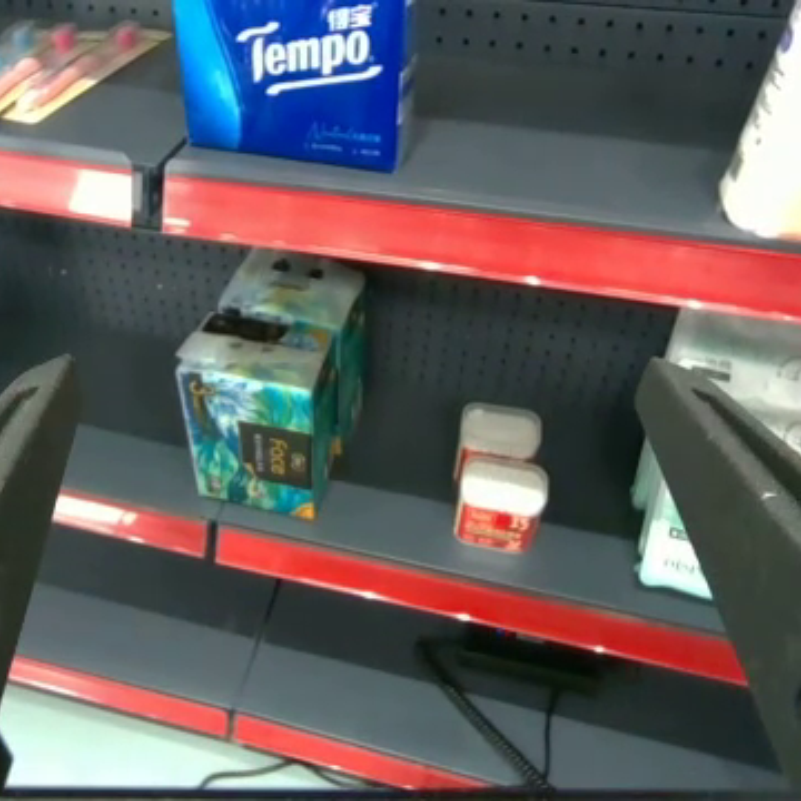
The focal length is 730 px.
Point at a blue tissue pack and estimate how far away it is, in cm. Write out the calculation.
Position in the image: (297, 67)
Edge pixels: (183, 85), (412, 85)
Apparent size = 412 - 183 = 229 px
Physical size ~ 15.7 cm
Depth = focal length * physical size / apparent size = 730 * 15.7 / 229 = 50.0 cm
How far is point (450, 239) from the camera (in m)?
0.470
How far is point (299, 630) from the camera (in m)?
1.031
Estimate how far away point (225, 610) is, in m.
1.048
